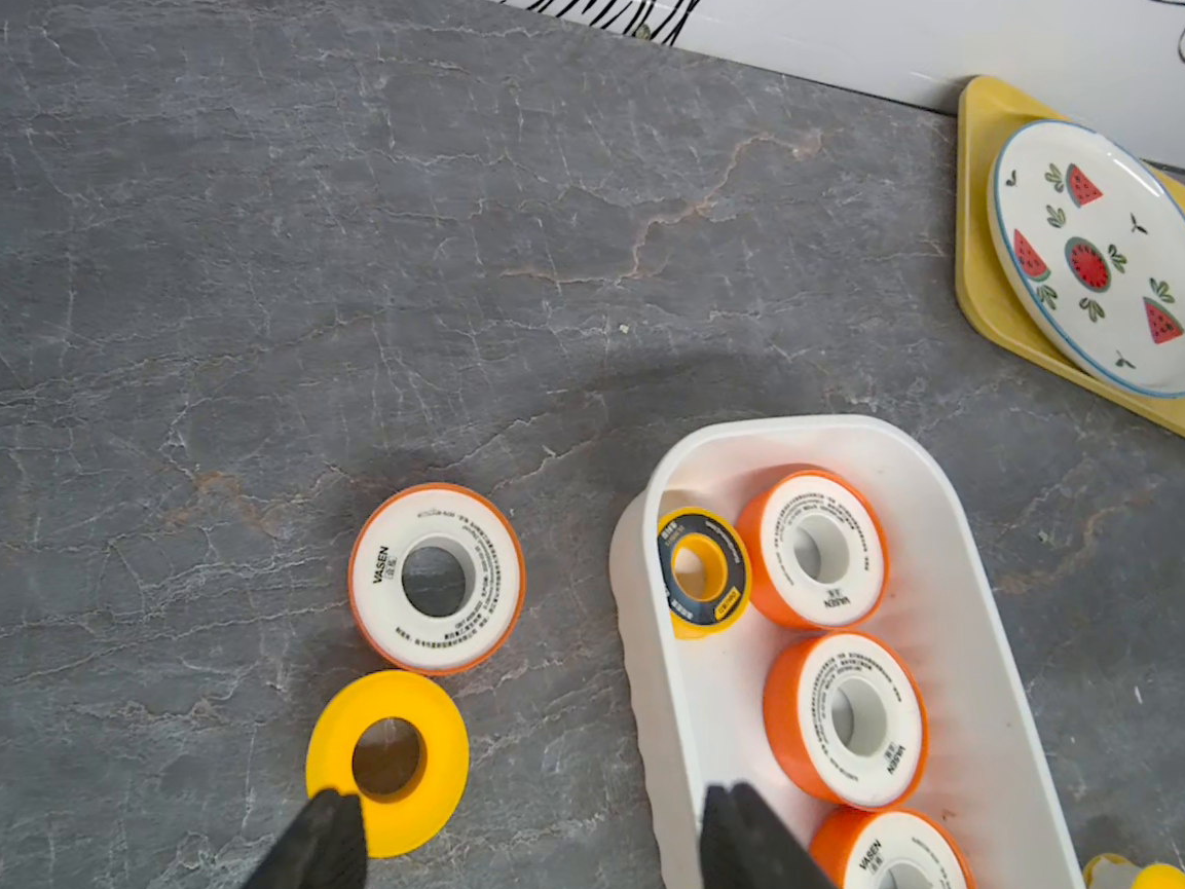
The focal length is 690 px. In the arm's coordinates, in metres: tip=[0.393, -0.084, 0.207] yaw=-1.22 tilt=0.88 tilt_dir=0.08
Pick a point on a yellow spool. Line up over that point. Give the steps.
Yellow spool: at (410, 813)
Going straight down, the gripper lands at: (376, 748)
Error right in the picture ≈ 0.011 m
Error up in the picture ≈ -0.019 m
Picture right, in the arm's axes = (cos(yaw), sin(yaw)) = (cos(-1.22), sin(-1.22)) = (0.344, -0.939)
Picture up, in the arm's axes = (-sin(yaw), cos(yaw)) = (0.939, 0.344)
Move = error right × picture right + error up × picture up = 0.011 × (0.344, -0.939) + (-0.019) × (0.939, 0.344) = (-0.014, -0.017) m
Goal = tip + move = (0.393, -0.084) + (-0.014, -0.017) = (0.379, -0.101) m
Distance to move = √((-0.014)² + (-0.017)²) = 0.022 m
Already lined up (within 0.02 m)? 0.022 ≥ 0.02, so no
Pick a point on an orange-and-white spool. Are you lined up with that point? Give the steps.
Orange-and-white spool: at (808, 526)
Going straight down, the gripper lands at: (376, 748)
Error right in the picture ≈ 0.203 m
Error up in the picture ≈ 0.093 m
Picture right, in the arm's axes = (cos(yaw), sin(yaw)) = (cos(-1.22), sin(-1.22)) = (0.344, -0.939)
Picture up, in the arm's axes = (-sin(yaw), cos(yaw)) = (0.939, 0.344)
Move = error right × picture right + error up × picture up = 0.203 × (0.344, -0.939) + 0.093 × (0.939, 0.344) = (0.157, -0.159) m
Goal = tip + move = (0.393, -0.084) + (0.157, -0.159) = (0.550, -0.243) m
Distance to move = √(0.157² + (-0.159)²) = 0.223 m
Lined up (within 0.02 m)? 0.223 ≥ 0.02, so no
